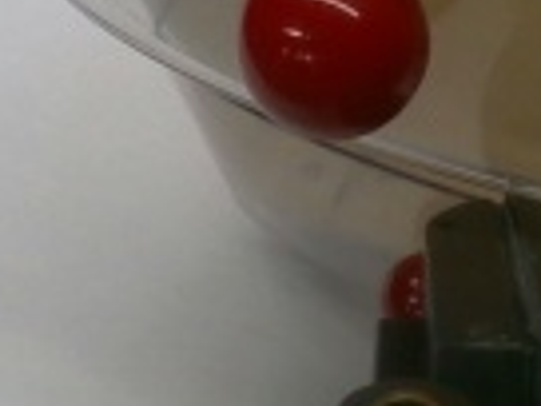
<question>does pixel x=188, y=324 sit further than 300 mm away from the lens
Answer yes or no.</question>
<answer>No.</answer>
<question>150 mm: is pixel x=49, y=97 farther than that from the camera? Answer yes or no.</question>
<answer>Yes.</answer>
<question>How far from the camera would you say pixel x=57, y=97 is? Roughly is fine. Answer in a sentence.</question>
<answer>The range from the camera to pixel x=57, y=97 is 270 mm.</answer>
<question>Where along the depth axis is pixel x=161, y=224, counting from the camera? Roughly is fine. Answer in a sentence.</question>
<answer>In camera coordinates, pixel x=161, y=224 has a depth of 239 mm.</answer>
<question>Work out how far pixel x=268, y=288 is from the camera's viewpoint. Roughly is fine. Answer in a sentence.</question>
<answer>The distance from the camera to pixel x=268, y=288 is 223 mm.</answer>
<question>Pixel x=188, y=324 and pixel x=165, y=137: distance? Roughly is fine. Answer in a sentence.</question>
<answer>Measured in 3D, the distance from pixel x=188, y=324 to pixel x=165, y=137 is 58 mm.</answer>
<question>Calculate the distance from pixel x=188, y=304 to pixel x=161, y=224. Roughly is fine. Answer in a sentence.</question>
<answer>The segment joining pixel x=188, y=304 and pixel x=161, y=224 has a length of 25 mm.</answer>
